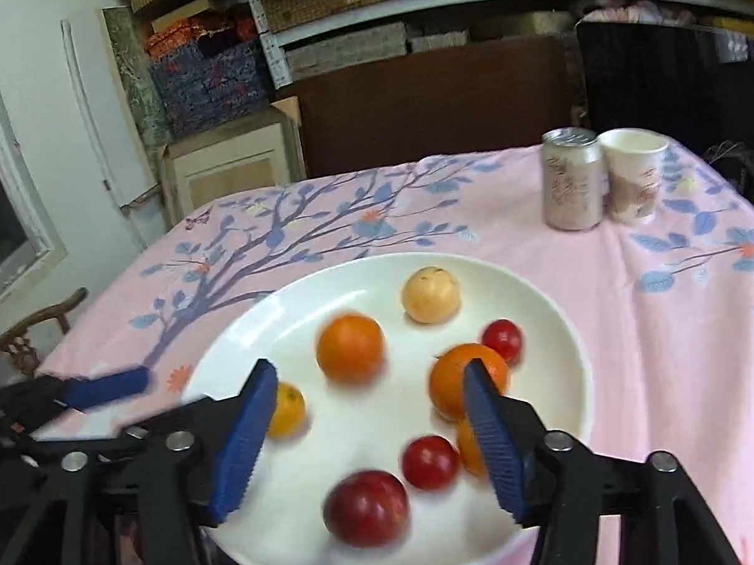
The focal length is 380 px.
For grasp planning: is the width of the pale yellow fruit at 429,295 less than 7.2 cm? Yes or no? Yes
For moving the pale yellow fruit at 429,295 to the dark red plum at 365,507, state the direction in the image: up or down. down
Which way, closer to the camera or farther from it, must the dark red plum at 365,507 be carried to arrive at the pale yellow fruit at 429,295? farther
